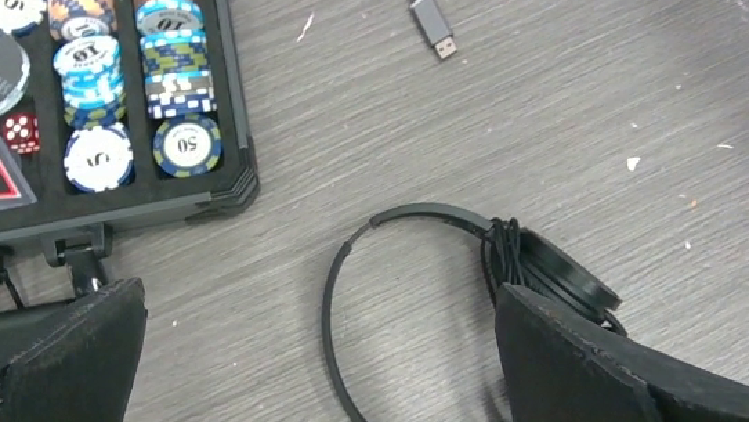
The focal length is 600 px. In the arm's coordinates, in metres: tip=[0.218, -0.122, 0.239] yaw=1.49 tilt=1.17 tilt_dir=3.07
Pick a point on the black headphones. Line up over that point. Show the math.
Black headphones: pixel (546, 269)
Spot straight below the gripper: (324, 360)
Gap right in the picture ≈ 0.119 m
Gap up in the picture ≈ 0.045 m
Picture right, in the arm's axes = (cos(yaw), sin(yaw)) = (cos(1.49), sin(1.49)) = (0.081, 0.997)
Picture up, in the arm's axes = (-sin(yaw), cos(yaw)) = (-0.997, 0.081)
Move = gap right * picture right + gap up * picture up = 0.119 * (0.081, 0.997) + 0.045 * (-0.997, 0.081) = (-0.035, 0.122) m
Goal = tip + move = (0.218, -0.122) + (-0.035, 0.122) = (0.183, 0.000) m
Distance to move = sqrt((-0.035)^2 + 0.122^2) = 0.127 m
Lined up already (within 0.02 m)? 0.127 >= 0.02, so no
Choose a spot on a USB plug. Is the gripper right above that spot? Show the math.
USB plug: pixel (429, 13)
Spot straight below the gripper: (324, 360)
Gap right in the picture ≈ 0.071 m
Gap up in the picture ≈ 0.236 m
Picture right, in the arm's axes = (cos(yaw), sin(yaw)) = (cos(1.49), sin(1.49)) = (0.081, 0.997)
Picture up, in the arm's axes = (-sin(yaw), cos(yaw)) = (-0.997, 0.081)
Move = gap right * picture right + gap up * picture up = 0.071 * (0.081, 0.997) + 0.236 * (-0.997, 0.081) = (-0.230, 0.090) m
Goal = tip + move = (0.218, -0.122) + (-0.230, 0.090) = (-0.012, -0.032) m
Distance to move = sqrt((-0.230)^2 + 0.090^2) = 0.247 m
Lined up (within 0.02 m)? 0.247 >= 0.02, so no
